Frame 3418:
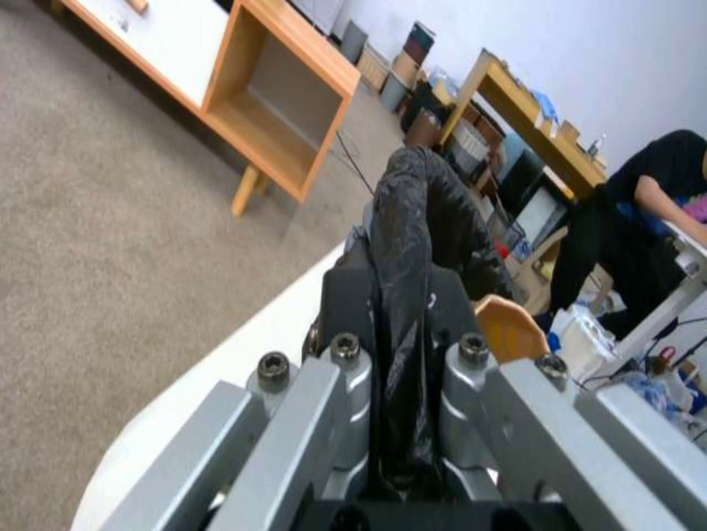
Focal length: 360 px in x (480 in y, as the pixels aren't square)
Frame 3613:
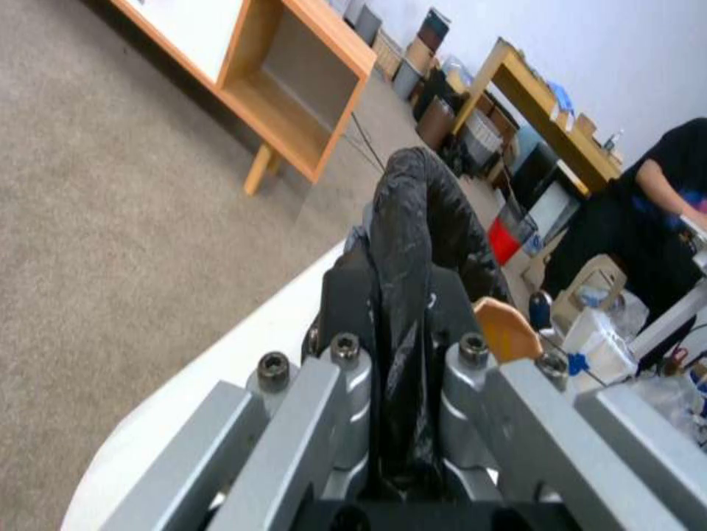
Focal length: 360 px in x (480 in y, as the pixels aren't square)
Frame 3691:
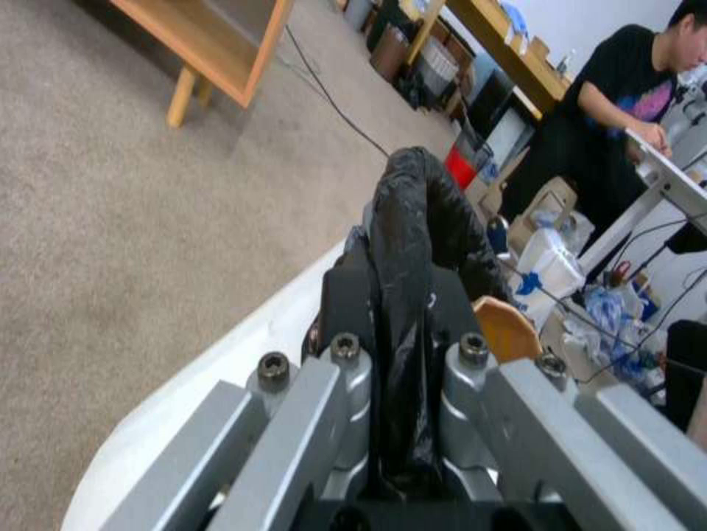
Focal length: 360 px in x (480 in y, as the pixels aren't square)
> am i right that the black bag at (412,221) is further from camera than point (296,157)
Nope
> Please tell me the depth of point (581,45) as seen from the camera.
The depth is 350.2 centimeters.
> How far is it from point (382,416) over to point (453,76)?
Approximately 316.7 centimeters.
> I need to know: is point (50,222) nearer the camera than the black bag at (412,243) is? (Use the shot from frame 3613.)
Nope
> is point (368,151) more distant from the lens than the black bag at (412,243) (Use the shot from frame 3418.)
Yep
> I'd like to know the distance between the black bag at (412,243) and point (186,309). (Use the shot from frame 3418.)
My estimate is 72.0 centimeters.
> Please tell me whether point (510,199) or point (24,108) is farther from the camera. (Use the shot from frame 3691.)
Point (510,199) is deeper.
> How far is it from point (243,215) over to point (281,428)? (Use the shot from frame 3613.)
92.1 centimeters
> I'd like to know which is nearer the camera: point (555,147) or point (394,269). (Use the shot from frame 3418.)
Point (394,269).
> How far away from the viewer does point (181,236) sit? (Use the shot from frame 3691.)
Roughly 71.6 centimeters from the viewpoint.
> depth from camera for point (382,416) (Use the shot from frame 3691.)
Close to 9.3 centimeters.
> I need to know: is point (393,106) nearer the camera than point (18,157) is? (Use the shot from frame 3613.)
Nope
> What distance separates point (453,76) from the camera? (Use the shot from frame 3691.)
Point (453,76) sits about 292.9 centimeters away.
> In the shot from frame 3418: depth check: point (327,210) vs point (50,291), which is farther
Point (327,210) is the more distant one.
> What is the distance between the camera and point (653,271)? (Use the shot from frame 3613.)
I'd estimate 190.5 centimeters.
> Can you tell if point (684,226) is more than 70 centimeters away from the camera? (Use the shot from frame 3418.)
Yep
